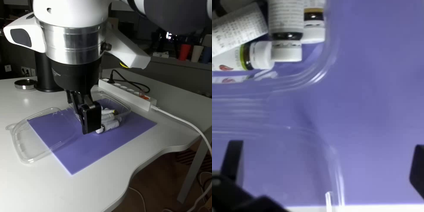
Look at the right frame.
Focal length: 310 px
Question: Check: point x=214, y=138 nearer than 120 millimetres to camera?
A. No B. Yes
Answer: A.

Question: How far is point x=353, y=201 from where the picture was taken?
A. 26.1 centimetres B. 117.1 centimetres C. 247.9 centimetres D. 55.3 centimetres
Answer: A.

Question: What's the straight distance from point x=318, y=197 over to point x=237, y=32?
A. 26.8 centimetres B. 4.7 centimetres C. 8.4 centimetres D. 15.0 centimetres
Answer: D.

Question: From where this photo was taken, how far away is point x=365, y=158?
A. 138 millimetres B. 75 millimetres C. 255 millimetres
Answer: C.

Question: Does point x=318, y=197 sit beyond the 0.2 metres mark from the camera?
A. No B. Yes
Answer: B.

